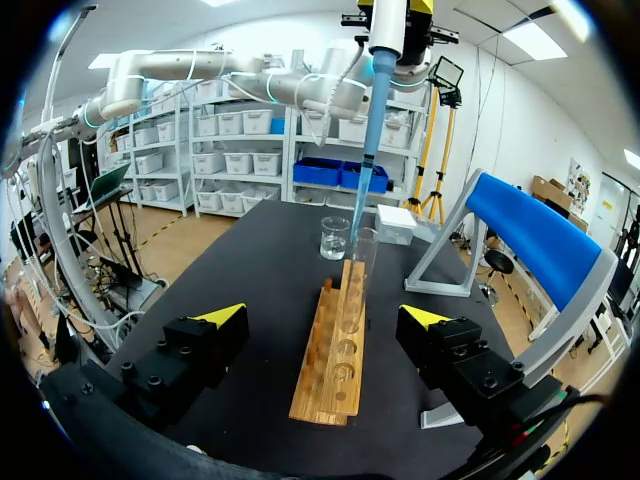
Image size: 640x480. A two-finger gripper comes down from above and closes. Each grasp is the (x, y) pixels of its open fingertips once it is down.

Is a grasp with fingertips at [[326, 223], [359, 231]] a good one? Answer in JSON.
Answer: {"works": false, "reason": "slips"}

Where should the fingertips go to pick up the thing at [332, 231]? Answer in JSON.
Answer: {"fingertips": [[316, 232], [351, 236]]}

